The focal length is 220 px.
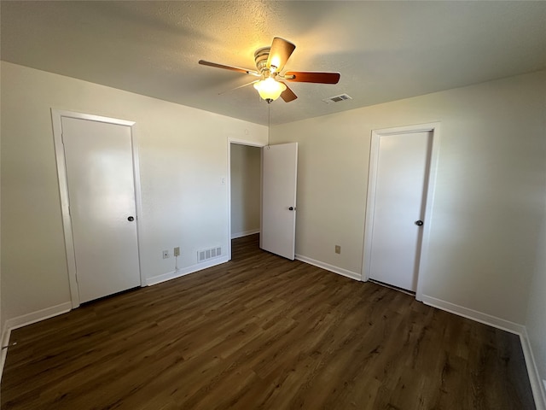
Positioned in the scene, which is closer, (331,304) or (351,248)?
(331,304)

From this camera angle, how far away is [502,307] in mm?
2172

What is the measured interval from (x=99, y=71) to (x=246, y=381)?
295cm

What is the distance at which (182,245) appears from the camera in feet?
10.6

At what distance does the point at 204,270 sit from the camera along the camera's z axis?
343 cm

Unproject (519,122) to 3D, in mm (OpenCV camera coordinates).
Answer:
(2276, -759, 2018)

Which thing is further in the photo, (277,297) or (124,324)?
(277,297)

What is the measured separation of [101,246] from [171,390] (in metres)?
1.82

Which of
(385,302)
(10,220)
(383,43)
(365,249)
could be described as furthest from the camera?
(365,249)

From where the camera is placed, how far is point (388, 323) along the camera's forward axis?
88.7 inches

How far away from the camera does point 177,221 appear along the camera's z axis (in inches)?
124

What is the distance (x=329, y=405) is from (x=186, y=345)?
4.04 feet

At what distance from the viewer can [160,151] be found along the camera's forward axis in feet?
9.48

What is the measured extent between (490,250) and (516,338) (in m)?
0.81

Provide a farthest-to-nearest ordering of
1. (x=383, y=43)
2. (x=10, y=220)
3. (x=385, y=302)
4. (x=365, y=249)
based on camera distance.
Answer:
(x=365, y=249), (x=385, y=302), (x=10, y=220), (x=383, y=43)

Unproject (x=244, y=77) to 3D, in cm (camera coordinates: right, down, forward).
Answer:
(-28, -124, 213)

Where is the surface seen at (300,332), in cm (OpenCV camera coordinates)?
(27, 122, 210)

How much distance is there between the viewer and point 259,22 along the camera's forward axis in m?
1.39

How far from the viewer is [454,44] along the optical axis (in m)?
1.56

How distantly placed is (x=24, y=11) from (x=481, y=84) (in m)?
3.65

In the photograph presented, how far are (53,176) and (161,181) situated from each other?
1027mm

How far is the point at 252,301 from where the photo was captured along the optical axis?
2590 millimetres

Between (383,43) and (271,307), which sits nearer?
(383,43)
